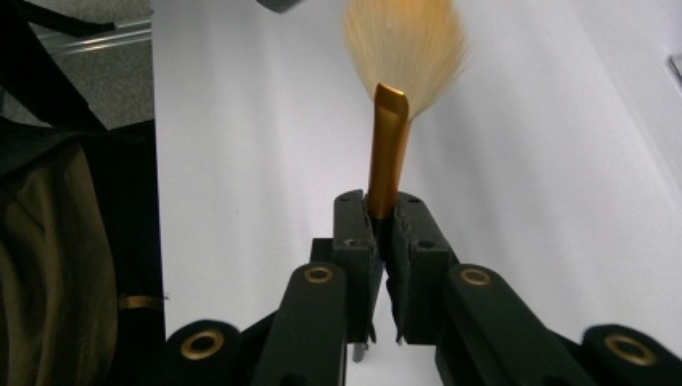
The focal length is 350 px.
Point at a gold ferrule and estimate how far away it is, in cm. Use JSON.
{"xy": [391, 124], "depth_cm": 8.3}
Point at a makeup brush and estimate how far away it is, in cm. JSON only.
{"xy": [404, 32], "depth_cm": 8.0}
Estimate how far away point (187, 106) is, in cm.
22.6
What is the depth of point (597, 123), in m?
0.206
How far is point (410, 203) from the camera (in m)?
0.094
